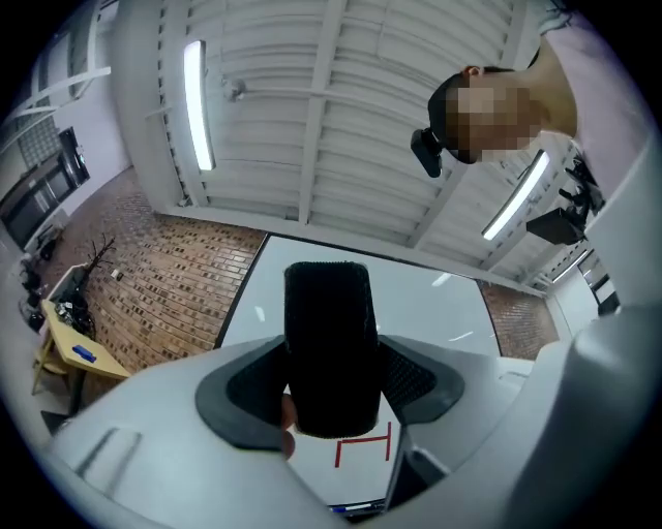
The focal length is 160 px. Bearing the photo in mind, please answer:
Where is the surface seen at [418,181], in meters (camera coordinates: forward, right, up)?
(1.477, 0.977, 0.895)

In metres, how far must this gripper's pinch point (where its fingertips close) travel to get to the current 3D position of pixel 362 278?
0.046

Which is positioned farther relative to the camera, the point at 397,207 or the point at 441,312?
the point at 397,207

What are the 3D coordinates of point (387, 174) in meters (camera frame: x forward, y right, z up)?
(1.480, 0.611, 0.941)

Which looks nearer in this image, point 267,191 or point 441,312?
point 441,312

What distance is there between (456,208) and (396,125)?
4.083 ft

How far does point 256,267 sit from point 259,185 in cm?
163.0

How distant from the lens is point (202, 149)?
3.199 ft

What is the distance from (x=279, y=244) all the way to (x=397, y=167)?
4.957ft

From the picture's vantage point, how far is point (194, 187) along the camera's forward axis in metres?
1.606

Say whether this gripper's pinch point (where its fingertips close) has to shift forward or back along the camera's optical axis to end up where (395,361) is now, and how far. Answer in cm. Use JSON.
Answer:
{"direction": "back", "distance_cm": 3.1}

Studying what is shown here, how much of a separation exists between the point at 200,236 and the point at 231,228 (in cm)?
37.0

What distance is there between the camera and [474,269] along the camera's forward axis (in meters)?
2.018

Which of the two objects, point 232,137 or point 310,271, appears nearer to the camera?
point 310,271

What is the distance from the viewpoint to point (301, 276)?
3.70 inches

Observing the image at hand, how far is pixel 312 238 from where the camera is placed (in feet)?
5.671

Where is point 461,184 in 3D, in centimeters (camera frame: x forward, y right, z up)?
(123.6, 137.3, 81.1)

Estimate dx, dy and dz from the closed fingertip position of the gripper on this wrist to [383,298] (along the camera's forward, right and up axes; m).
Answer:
(0.450, 0.192, -0.083)

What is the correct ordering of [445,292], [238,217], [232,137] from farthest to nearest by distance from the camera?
[238,217] → [232,137] → [445,292]

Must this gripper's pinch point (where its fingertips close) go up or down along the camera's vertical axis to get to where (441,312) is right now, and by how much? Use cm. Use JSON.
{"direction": "down", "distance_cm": 16.2}

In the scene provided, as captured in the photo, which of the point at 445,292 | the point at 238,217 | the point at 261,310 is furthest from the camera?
the point at 238,217

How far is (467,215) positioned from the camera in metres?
1.631

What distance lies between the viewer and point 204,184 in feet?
5.567

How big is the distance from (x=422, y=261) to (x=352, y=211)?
3.666 ft

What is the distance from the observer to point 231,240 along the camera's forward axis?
149.7 centimetres

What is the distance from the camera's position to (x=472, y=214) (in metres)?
1.602

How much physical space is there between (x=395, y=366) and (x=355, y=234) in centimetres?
214.6
